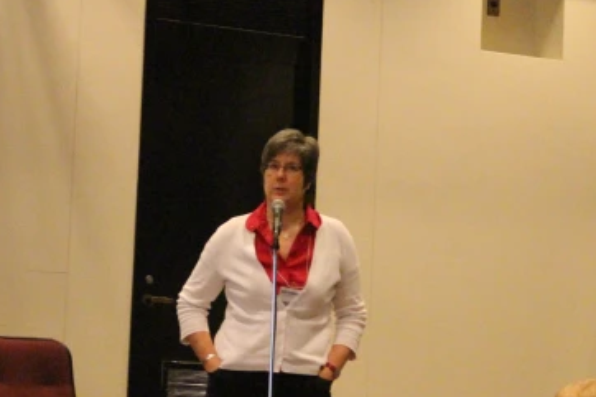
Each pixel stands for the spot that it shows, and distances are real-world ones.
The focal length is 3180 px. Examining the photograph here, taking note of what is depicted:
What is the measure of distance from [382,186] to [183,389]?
4.96 ft

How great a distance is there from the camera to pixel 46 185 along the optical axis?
14.2 meters

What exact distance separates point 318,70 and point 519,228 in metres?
1.40

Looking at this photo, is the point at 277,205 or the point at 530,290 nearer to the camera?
the point at 277,205

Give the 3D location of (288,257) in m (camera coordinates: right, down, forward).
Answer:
(-0.03, 0.18, 9.40)

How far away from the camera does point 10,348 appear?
12.8 meters

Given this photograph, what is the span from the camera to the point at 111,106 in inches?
570

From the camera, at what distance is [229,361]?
917 cm

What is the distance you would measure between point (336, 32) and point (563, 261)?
1734 mm

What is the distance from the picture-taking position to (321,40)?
1520cm

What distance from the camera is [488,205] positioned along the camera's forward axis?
15691 millimetres

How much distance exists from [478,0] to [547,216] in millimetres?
1132

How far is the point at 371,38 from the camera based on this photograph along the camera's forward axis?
15.4m

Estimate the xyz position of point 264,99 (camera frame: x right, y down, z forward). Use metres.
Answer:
(-0.16, -0.47, 15.17)

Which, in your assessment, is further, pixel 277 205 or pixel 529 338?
pixel 529 338

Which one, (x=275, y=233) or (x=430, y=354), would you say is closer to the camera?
(x=275, y=233)

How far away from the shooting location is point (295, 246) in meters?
9.46

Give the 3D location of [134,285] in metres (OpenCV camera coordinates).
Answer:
(-0.74, 0.40, 14.45)

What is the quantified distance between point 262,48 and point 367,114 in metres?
0.61

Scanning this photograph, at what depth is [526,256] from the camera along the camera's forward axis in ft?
51.8

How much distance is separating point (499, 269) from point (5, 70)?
2927 millimetres
